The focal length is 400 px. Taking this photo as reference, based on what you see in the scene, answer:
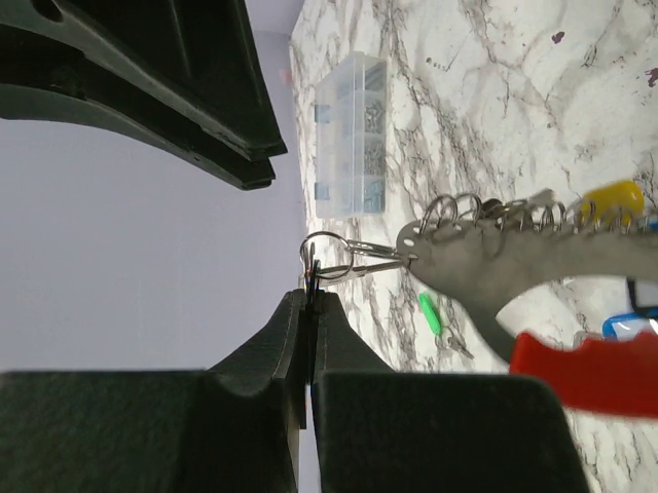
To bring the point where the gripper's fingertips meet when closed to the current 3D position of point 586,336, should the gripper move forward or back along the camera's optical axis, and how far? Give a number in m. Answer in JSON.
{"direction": "forward", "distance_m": 0.117}

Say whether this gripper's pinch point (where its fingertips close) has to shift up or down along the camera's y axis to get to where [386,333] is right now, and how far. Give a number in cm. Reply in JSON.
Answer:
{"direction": "down", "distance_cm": 8.5}

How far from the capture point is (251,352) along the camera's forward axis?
0.09 metres

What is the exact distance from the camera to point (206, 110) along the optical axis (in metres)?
0.13

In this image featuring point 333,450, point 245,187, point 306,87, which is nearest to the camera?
point 333,450

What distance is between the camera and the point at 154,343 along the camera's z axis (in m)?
0.66

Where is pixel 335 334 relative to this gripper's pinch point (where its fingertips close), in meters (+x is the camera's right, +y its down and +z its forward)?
(0.008, 0.002, -0.047)

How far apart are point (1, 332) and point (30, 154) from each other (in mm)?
283

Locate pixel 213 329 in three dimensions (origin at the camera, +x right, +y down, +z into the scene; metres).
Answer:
(-0.207, 0.135, 0.700)

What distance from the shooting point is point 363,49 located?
0.56 metres

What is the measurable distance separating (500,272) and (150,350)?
0.64m

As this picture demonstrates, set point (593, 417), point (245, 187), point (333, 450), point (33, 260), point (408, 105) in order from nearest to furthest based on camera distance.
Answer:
point (333, 450) → point (245, 187) → point (593, 417) → point (408, 105) → point (33, 260)

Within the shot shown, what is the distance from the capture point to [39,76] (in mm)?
160

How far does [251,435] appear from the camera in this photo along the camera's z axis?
0.05 m

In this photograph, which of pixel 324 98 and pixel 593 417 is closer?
pixel 593 417

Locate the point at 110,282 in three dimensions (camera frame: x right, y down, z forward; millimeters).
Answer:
(-362, 51, 652)

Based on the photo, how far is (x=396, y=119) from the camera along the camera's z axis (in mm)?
479

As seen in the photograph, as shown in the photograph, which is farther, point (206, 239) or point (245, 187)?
point (206, 239)

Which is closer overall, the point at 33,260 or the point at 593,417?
the point at 593,417

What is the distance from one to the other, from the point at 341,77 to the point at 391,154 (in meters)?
0.13

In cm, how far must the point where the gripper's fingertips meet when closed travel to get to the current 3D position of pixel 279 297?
62.0

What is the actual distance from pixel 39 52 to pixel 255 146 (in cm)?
10.4

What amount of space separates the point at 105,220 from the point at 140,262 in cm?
9.0

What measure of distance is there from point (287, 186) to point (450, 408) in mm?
800

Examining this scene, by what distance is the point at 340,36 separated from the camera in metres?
0.62

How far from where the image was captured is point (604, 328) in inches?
9.98

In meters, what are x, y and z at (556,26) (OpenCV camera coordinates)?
(0.158, -0.159, 0.281)
